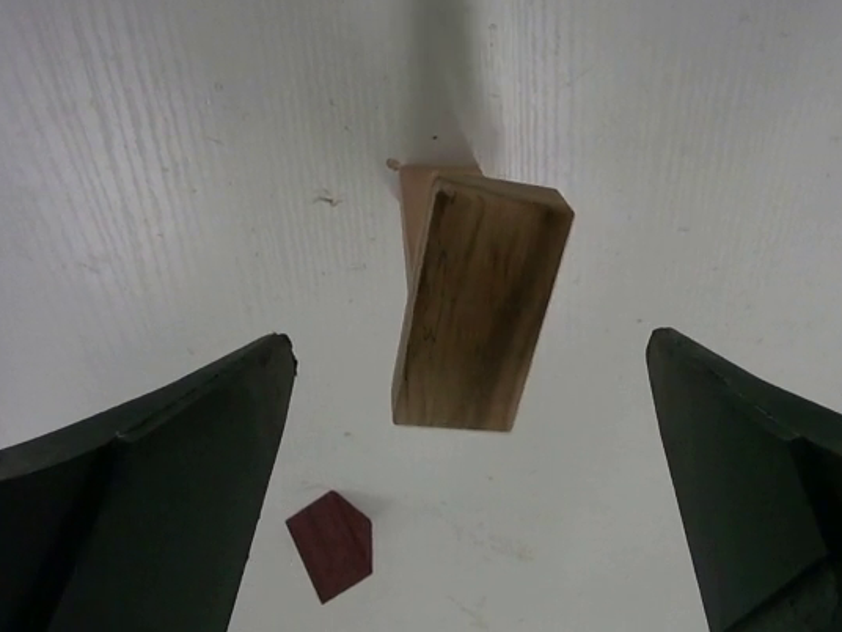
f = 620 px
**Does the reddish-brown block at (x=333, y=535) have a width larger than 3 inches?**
no

